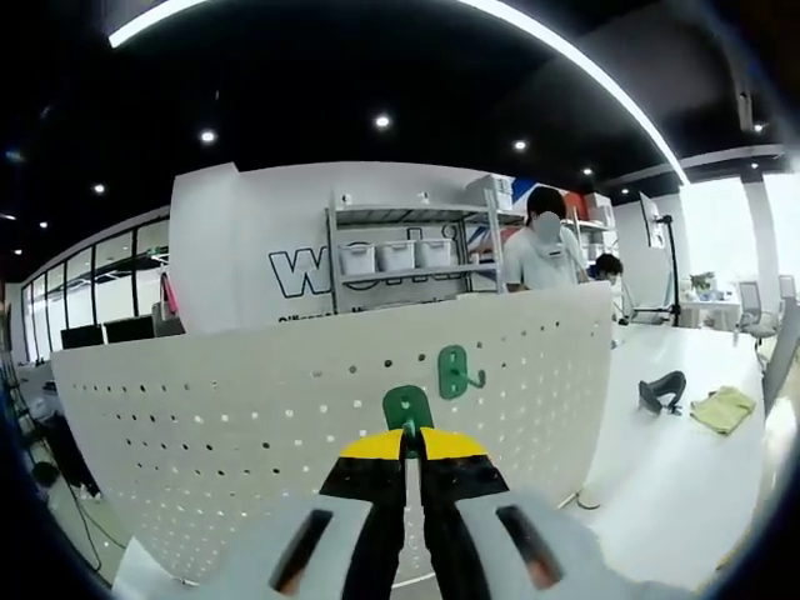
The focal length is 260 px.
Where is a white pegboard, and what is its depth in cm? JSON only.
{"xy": [225, 411], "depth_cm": 14.7}
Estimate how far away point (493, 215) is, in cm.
232.1
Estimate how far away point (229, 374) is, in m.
0.148
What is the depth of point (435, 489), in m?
0.062
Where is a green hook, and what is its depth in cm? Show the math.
Pixel: (406, 406)
Edges: (387, 427), (430, 415)
Span in pixels = √((430 − 387)² + (427 − 415)²) = 45 px
Actual span ≈ 2.3 cm
Depth = focal length × actual span ÷ span in pixels = 260 × 2.3 ÷ 45 = 13.3 cm
